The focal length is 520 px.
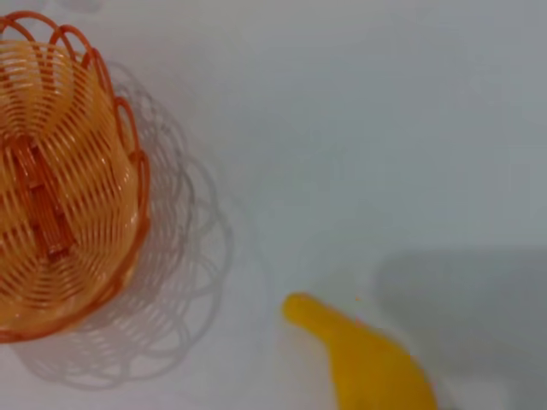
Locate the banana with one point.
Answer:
(368,359)

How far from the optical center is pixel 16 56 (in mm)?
288

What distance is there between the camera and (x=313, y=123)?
0.273 m

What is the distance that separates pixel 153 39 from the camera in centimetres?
31.5

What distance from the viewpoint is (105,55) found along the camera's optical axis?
315 mm

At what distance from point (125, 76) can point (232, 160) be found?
91 mm

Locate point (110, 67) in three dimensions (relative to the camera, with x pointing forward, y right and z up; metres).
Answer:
(0.310, -0.100, 0.083)

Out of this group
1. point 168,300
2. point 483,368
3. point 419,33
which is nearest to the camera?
point 483,368

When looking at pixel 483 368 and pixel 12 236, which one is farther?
pixel 12 236

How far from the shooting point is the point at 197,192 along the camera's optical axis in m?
0.264

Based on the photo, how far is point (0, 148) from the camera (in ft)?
0.932

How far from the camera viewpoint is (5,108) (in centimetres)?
29.2

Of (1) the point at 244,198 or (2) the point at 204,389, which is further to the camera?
(1) the point at 244,198

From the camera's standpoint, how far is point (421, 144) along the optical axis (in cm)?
25.9

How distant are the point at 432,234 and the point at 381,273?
30 millimetres

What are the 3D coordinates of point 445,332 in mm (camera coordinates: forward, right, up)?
(218, 70, -53)

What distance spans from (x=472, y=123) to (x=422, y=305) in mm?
98

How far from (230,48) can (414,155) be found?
0.126 metres

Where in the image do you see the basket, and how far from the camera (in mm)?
[77, 153], 274 mm
